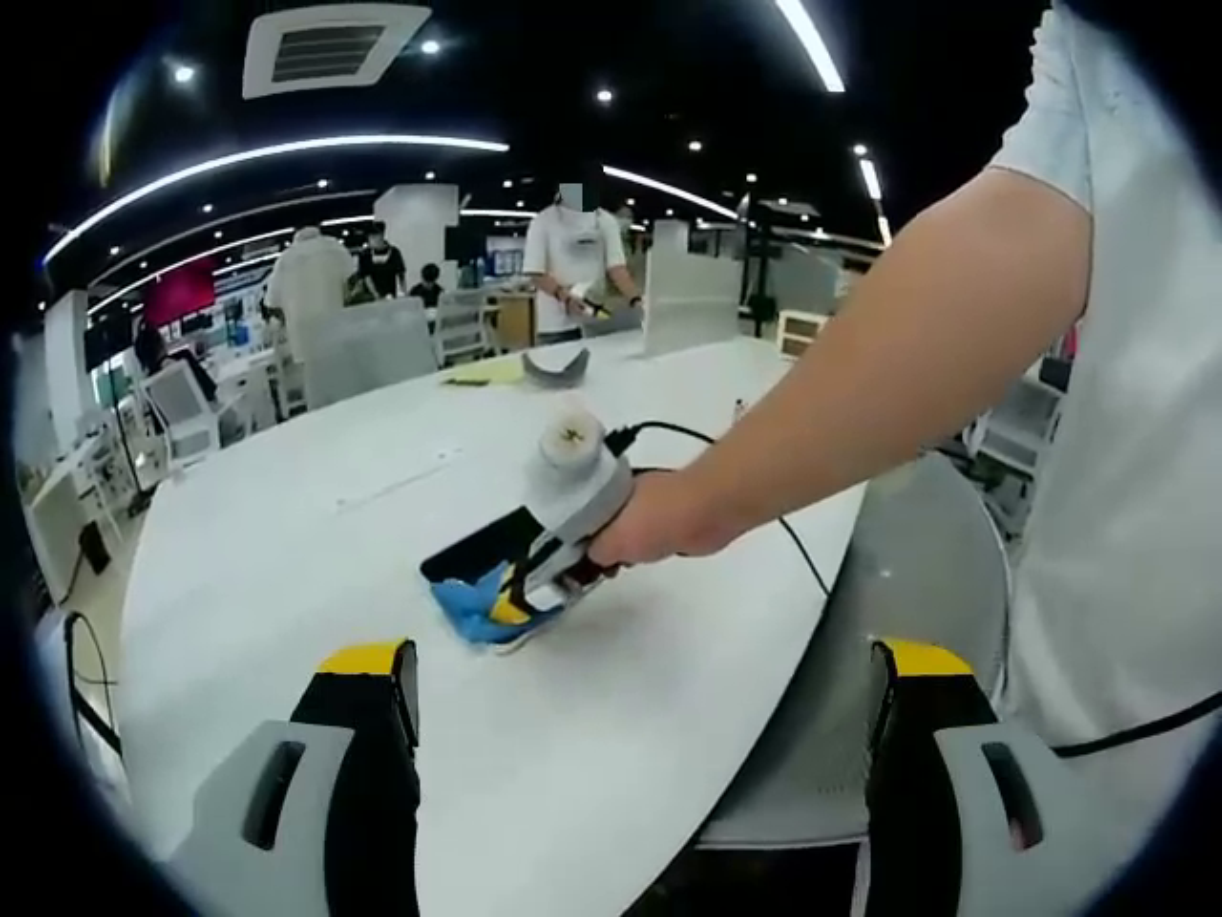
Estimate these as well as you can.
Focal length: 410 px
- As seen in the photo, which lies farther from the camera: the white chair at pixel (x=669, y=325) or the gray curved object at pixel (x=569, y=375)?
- the white chair
